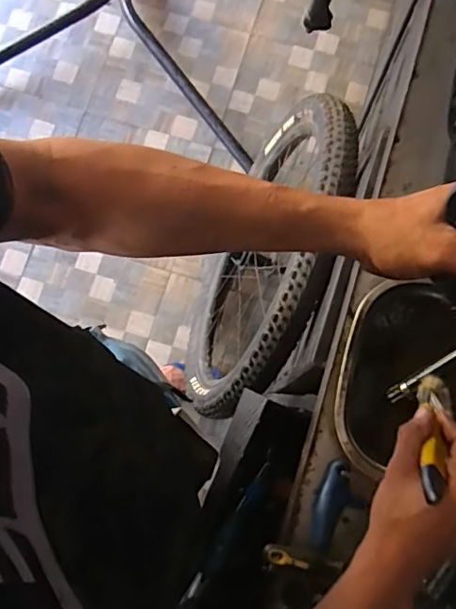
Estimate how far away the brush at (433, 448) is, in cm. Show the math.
Edges: (431, 375), (437, 504)
True size parallel to the image plane ≈ 11.1 cm
Size in the image = √((437 − 431)² + (504 − 375)²) = 129 px
Focal length ≈ 530 px
Depth = focal length × true size / size in the image = 530 × 11.1 / 129 = 45.6 cm
